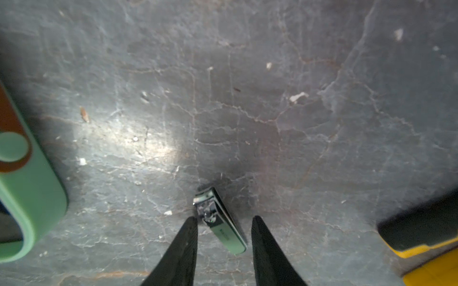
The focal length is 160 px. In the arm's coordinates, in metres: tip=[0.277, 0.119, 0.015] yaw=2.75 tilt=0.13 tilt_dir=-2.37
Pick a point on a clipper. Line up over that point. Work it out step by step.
Clipper: at (221, 224)
Where the gripper would land: (226, 229)
Gap right in the picture ~ -0.003 m
Gap up in the picture ~ 0.004 m
Picture right, in the arm's axes = (cos(yaw), sin(yaw)) = (cos(2.75), sin(2.75)) = (-0.924, 0.382)
Picture up, in the arm's axes = (-sin(yaw), cos(yaw)) = (-0.382, -0.924)
Move = gap right * picture right + gap up * picture up = -0.003 * (-0.924, 0.382) + 0.004 * (-0.382, -0.924) = (0.001, -0.005) m
Target = tip + move = (0.277, 0.119) + (0.001, -0.005) = (0.278, 0.114) m
Length of the move = sqrt(0.001**2 + (-0.005)**2) = 0.005 m
Lined up to begin with (within 0.02 m)? 0.005 < 0.02, so yes
